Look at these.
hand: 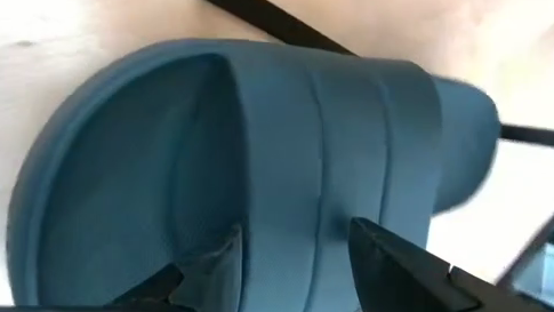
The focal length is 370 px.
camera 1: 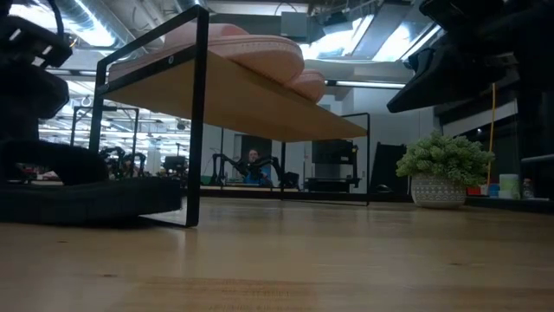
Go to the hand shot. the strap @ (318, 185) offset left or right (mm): right: 10
